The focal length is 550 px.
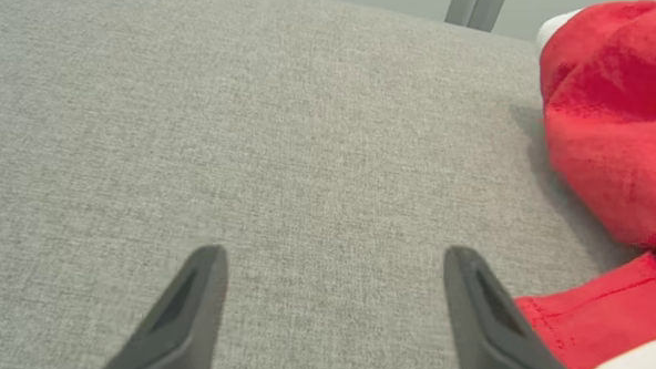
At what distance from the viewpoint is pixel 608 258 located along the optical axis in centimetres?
22.0

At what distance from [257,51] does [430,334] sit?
18.6 cm

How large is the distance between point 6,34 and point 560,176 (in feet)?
0.91

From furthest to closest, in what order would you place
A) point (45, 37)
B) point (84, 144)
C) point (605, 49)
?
point (45, 37) → point (605, 49) → point (84, 144)

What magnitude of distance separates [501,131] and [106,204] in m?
0.19

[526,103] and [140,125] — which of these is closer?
[140,125]

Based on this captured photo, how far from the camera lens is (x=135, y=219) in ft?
0.62

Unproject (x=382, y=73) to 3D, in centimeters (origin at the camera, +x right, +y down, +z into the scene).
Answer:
(3.0, -6.1, 30.6)

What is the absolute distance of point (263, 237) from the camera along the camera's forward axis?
19.3cm

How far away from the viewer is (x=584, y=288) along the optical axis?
0.20 metres

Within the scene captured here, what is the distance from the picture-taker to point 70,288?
163 millimetres

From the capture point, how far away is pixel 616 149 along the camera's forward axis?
21.6 cm

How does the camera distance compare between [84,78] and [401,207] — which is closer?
[401,207]

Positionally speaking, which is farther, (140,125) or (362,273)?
(140,125)

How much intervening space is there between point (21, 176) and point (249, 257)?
0.09 metres

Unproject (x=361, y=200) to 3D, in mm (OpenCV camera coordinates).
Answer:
(14, 6, 218)

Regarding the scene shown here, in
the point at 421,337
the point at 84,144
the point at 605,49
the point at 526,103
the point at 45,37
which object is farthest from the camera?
the point at 526,103

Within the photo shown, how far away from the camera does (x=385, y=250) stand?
0.20m

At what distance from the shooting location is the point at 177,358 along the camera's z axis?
7.6 centimetres

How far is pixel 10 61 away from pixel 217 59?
0.10 metres

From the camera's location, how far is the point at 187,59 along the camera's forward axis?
27.8 cm

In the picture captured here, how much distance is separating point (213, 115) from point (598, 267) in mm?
173

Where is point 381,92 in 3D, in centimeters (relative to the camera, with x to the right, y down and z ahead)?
(2.8, -4.7, 28.8)
